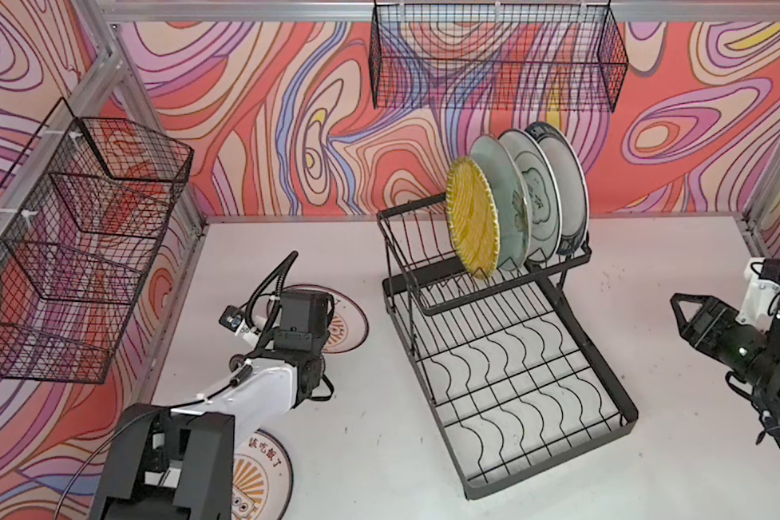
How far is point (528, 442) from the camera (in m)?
0.910
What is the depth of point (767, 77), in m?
1.031
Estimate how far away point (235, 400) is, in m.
0.550
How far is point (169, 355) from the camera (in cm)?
103.0
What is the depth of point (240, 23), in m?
0.952
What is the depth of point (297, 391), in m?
0.694
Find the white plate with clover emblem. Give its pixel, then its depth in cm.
(545, 230), 84.8 cm
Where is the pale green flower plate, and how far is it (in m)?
(499, 167), 0.825 m
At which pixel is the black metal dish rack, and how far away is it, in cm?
(533, 384), 96.5 cm
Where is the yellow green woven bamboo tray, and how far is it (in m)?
(470, 212), 0.867 m
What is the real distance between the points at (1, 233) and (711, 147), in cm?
115.1
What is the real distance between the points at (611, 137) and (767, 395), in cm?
64.2
